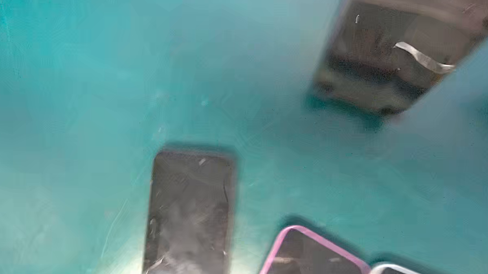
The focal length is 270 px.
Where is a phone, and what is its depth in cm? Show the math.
Location: (193, 178)
Edge pixels: (145, 245), (227, 252)
Apparent size = √((227 − 145)² + (252 − 245)²) = 82 px
Real size ≈ 7.1 cm
Depth = focal length × real size ÷ apparent size = 270 × 7.1 ÷ 82 = 23.4 cm
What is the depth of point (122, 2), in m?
0.256
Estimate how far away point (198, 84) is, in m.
0.242
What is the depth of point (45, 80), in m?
0.257
